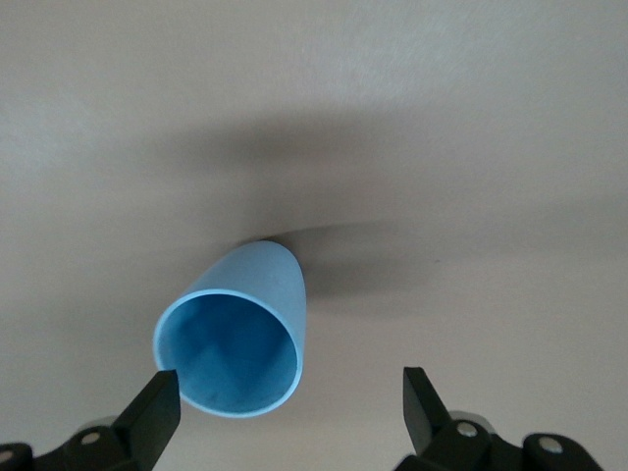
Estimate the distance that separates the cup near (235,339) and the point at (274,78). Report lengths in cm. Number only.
17.6

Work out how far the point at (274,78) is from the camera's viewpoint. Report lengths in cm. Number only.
24.9

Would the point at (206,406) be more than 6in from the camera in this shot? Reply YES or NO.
YES

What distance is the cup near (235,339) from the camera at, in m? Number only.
0.257

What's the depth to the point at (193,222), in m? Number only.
0.286

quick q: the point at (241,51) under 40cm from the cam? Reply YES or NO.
YES

